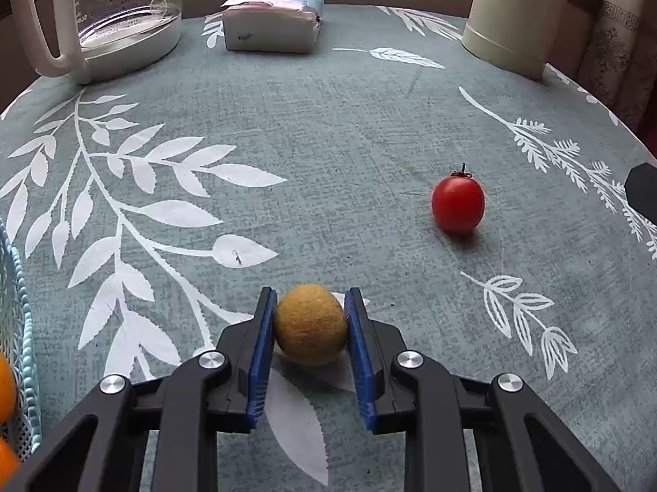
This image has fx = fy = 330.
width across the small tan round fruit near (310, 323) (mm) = 25
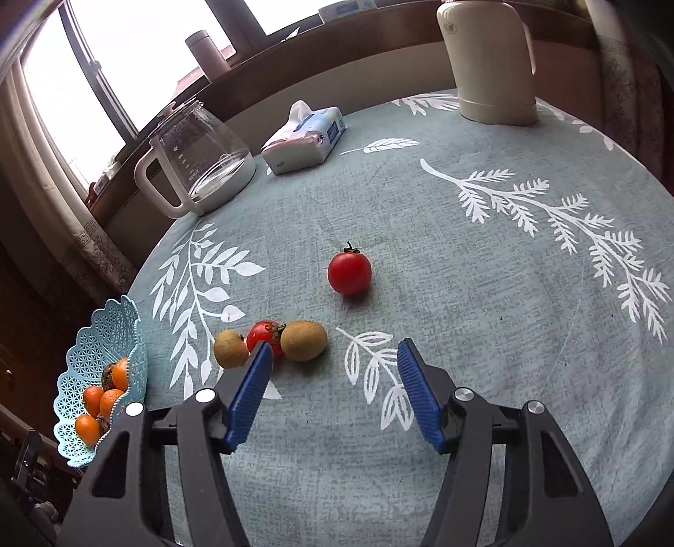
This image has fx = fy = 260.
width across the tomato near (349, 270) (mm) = 30
